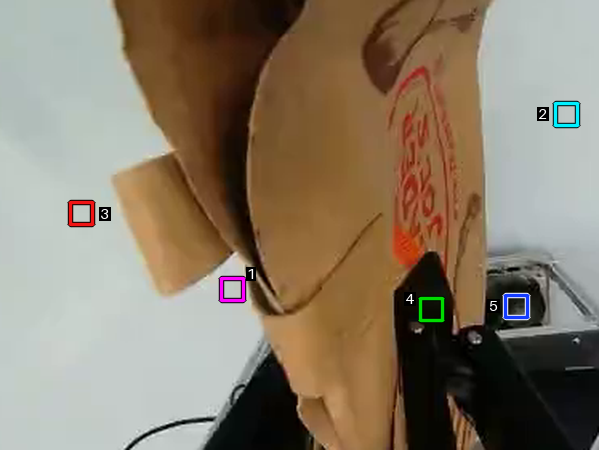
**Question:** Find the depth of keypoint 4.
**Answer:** 141 millimetres

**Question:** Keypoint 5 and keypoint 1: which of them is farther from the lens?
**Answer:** Keypoint 1

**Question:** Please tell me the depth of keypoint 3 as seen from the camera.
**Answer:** 1005 millimetres

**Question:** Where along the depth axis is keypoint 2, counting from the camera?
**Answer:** 672 millimetres

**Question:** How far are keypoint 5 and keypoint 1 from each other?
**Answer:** 636 millimetres

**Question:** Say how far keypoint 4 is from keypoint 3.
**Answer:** 1018 millimetres

